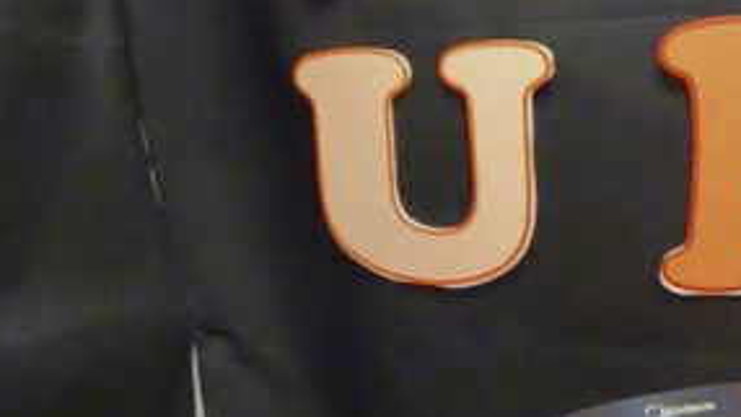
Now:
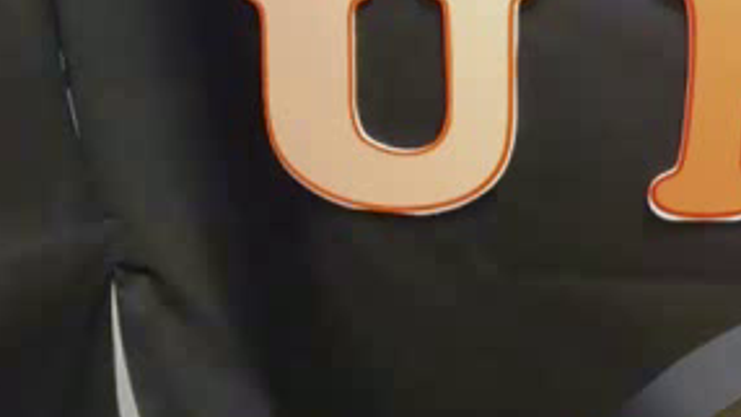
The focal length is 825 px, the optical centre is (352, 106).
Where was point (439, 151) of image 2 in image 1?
[468, 231]
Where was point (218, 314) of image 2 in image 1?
[291, 371]
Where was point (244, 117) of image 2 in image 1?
[304, 199]
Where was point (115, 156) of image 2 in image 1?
[196, 229]
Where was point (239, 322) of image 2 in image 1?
[310, 378]
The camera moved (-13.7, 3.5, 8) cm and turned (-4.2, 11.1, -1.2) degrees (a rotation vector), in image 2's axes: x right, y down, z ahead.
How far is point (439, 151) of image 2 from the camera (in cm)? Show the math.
Match in image 1: (468, 231)
Lens distortion: too large to triangulate
Depth ≈ 85.4 cm
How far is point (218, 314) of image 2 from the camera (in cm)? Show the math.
Match in image 1: (291, 371)
Lens distortion: too large to triangulate
Depth ≈ 102.1 cm
